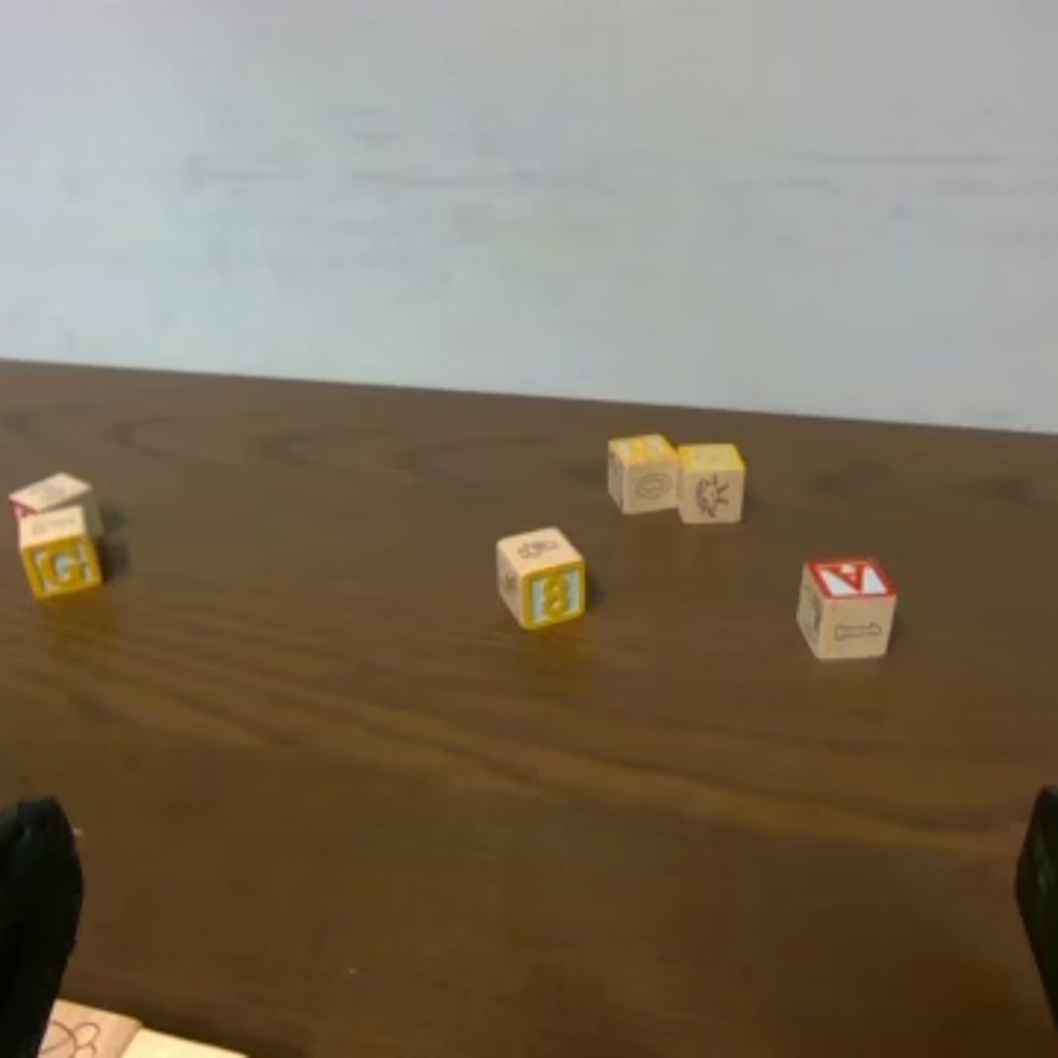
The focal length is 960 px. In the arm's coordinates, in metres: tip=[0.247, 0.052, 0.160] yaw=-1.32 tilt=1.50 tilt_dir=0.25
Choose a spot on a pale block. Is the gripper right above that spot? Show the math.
Pale block: at (645, 459)
Spot straight below the gripper: below the picture
Offset right in the picture ~ 0.049 m
Offset up in the picture ~ 0.375 m
Picture right, in the arm's axes = (cos(yaw), sin(yaw)) = (cos(-1.32), sin(-1.32)) = (0.248, -0.969)
Picture up, in the arm's axes = (-sin(yaw), cos(yaw)) = (0.969, 0.248)
Move = offset right * picture right + offset up * picture up = 0.049 * (0.248, -0.969) + 0.375 * (0.969, 0.248) = (0.376, 0.046) m
New position = tip + move = (0.247, 0.052) + (0.376, 0.046) = (0.623, 0.098) m
Length of the move = sqrt(0.376**2 + 0.046**2) = 0.379 m
Lined up (within 0.02 m)? 0.379 >= 0.02, so no
